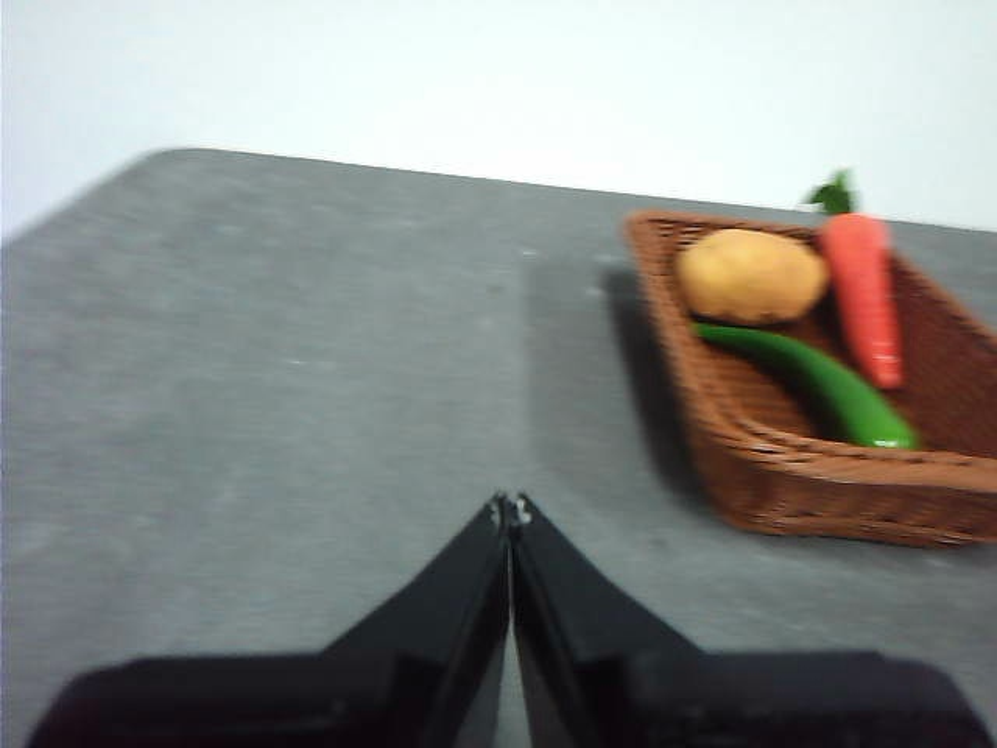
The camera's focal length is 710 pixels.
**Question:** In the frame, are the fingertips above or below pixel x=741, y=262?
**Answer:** Below.

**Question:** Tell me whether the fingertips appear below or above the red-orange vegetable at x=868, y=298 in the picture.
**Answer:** Below.

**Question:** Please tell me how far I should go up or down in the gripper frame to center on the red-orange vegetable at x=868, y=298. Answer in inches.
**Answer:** Down by 1.6 inches.

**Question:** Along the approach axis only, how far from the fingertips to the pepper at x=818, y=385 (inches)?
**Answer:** 9.3 inches.

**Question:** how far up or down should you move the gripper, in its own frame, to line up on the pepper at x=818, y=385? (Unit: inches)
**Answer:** Down by 2.6 inches.

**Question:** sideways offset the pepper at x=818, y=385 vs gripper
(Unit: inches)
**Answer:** Right by 6.4 inches.

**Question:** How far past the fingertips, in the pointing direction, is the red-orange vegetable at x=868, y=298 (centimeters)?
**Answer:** 32.3 centimeters.

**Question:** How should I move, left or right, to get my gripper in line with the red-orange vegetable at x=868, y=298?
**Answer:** Right.

